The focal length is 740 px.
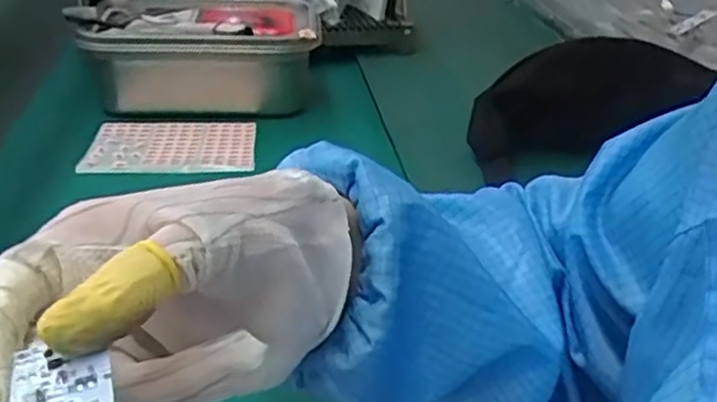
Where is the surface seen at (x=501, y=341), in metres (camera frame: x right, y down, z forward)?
(0.060, 0.059, 0.308)

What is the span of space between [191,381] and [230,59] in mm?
565

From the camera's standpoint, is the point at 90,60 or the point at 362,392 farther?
the point at 90,60

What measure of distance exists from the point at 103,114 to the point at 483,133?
1.292ft

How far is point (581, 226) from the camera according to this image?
358 mm

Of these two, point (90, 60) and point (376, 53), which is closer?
point (90, 60)

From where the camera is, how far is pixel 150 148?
0.699 metres

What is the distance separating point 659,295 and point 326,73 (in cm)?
63.7

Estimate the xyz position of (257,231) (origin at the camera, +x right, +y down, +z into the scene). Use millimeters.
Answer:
(-31, 10, 230)

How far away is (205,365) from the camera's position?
0.707 feet

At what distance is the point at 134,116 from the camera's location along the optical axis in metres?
0.767

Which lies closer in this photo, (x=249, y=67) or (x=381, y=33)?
(x=249, y=67)

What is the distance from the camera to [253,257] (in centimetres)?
23.1

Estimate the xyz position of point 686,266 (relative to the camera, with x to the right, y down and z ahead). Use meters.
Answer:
(0.135, 0.027, 0.300)

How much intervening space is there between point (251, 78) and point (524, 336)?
0.531 meters

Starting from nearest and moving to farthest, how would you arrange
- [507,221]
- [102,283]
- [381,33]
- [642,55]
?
1. [102,283]
2. [507,221]
3. [642,55]
4. [381,33]

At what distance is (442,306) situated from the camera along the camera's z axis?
30.1 centimetres

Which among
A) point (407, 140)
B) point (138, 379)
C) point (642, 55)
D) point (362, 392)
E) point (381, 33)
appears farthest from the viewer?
point (407, 140)

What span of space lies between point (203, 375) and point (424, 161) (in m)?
0.978

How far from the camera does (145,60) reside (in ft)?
2.434

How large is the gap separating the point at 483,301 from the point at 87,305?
0.537ft

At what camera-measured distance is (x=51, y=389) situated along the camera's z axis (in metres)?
0.182

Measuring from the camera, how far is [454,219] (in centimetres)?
37.7
